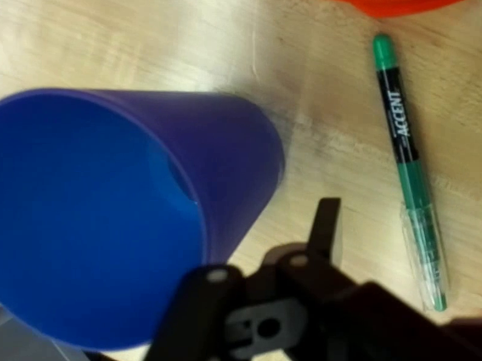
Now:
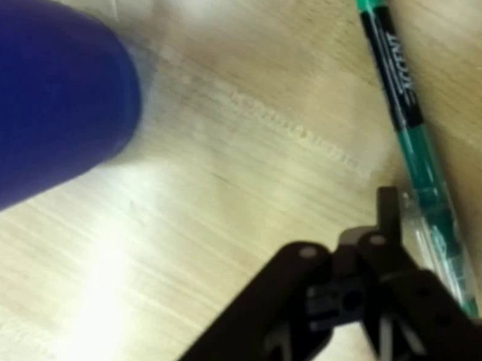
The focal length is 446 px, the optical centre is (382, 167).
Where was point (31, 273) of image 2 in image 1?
hidden
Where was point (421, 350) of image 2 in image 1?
on the gripper
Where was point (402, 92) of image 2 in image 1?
moved
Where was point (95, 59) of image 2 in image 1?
[261, 137]
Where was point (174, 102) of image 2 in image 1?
[309, 155]
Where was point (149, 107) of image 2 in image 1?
[291, 161]
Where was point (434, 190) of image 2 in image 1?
moved
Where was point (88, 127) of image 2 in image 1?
[263, 188]
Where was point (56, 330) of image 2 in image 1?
hidden
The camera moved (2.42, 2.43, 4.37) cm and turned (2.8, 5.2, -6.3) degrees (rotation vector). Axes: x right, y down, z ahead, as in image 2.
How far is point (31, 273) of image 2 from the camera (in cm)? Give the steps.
In image 1: hidden, so can't triangulate
Depth by eye ≈ 18.6 cm
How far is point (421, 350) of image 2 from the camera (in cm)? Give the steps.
In image 1: it moves with the camera, so can't triangulate
Depth by eye ≈ 8.0 cm
